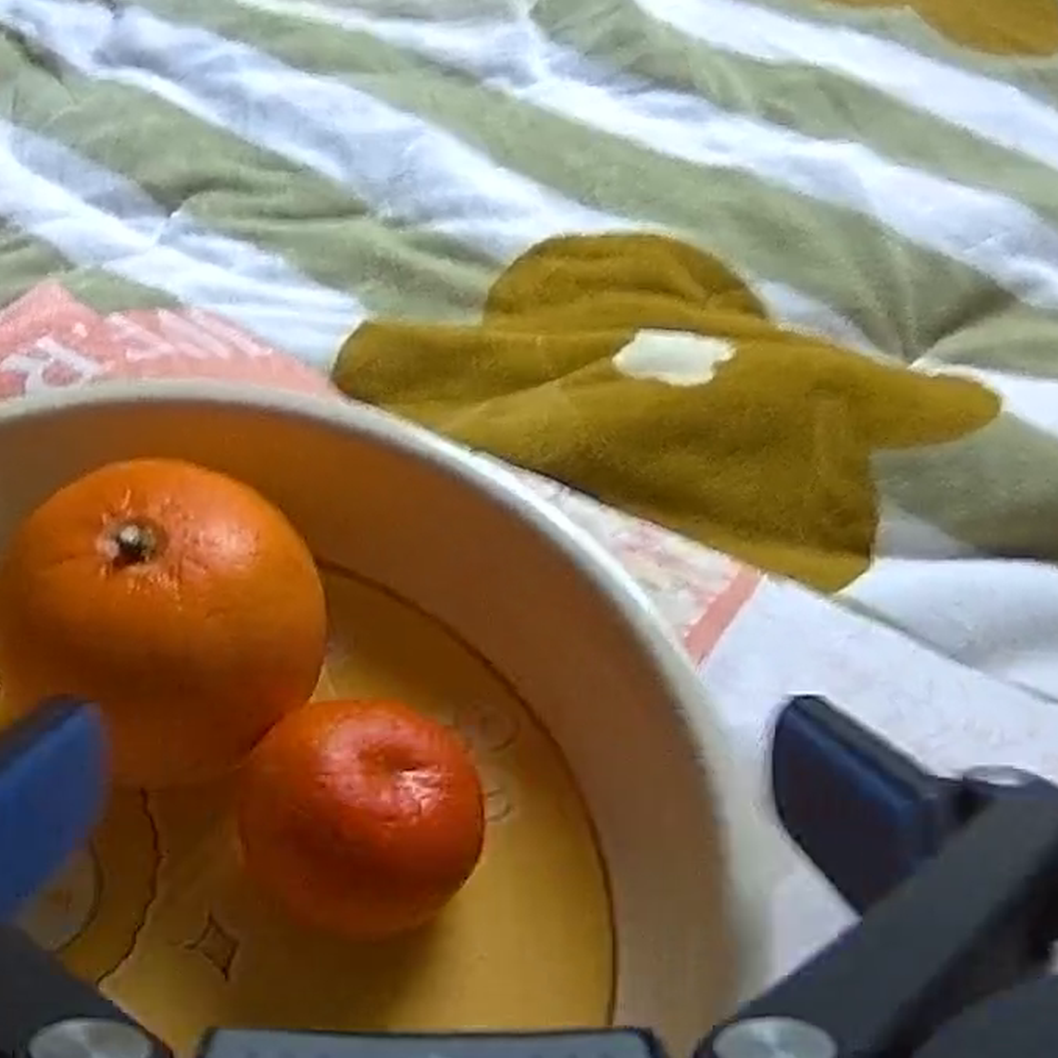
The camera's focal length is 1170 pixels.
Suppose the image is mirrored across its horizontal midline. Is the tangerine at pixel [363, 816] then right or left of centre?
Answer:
left
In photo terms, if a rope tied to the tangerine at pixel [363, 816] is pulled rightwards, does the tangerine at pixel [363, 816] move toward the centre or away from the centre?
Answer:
toward the centre
